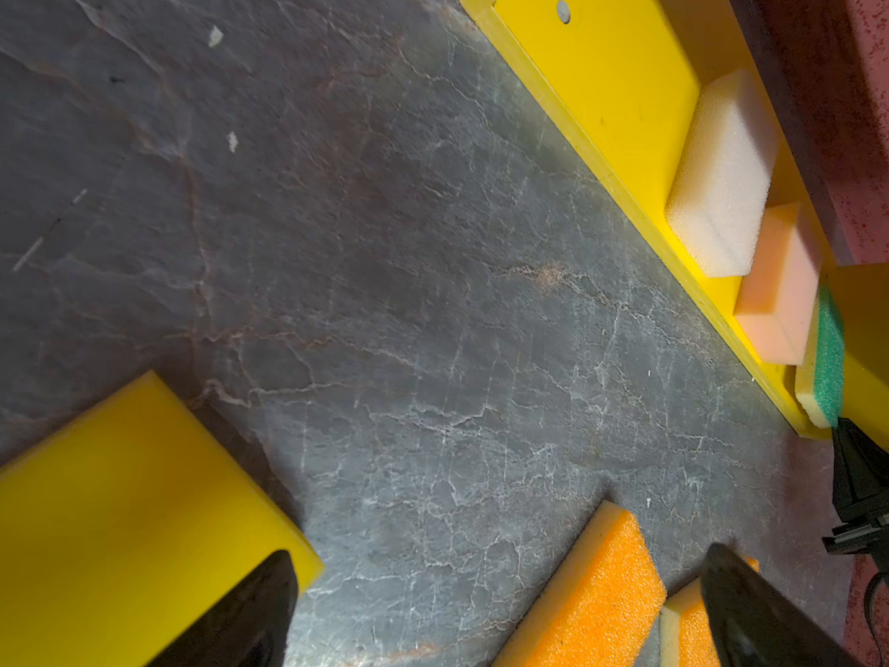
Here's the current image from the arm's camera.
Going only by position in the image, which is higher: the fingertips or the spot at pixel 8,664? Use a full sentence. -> The fingertips are higher in the image.
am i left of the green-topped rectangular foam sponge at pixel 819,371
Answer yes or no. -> Yes
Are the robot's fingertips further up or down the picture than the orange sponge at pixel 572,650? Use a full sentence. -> In the picture, the robot's fingertips appear further up.
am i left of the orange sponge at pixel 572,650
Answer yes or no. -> Yes
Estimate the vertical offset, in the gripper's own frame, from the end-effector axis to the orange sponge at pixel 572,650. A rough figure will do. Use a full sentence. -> To bring the jaws onto the orange sponge at pixel 572,650 vertically in the wrist view, the gripper should travel 133 millimetres down.
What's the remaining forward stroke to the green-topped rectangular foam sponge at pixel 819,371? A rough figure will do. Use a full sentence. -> The axial distance from the jaws to the green-topped rectangular foam sponge at pixel 819,371 is 263 millimetres.
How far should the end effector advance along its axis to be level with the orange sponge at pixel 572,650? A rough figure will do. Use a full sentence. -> Moving straight along its axis, the tool tip reaches the level of the orange sponge at pixel 572,650 after 55 millimetres.
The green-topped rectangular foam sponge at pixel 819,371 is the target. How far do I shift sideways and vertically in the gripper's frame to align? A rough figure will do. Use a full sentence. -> To line the gripper up with the green-topped rectangular foam sponge at pixel 819,371 in its own frame, it should move 299 millimetres right and 116 millimetres down.
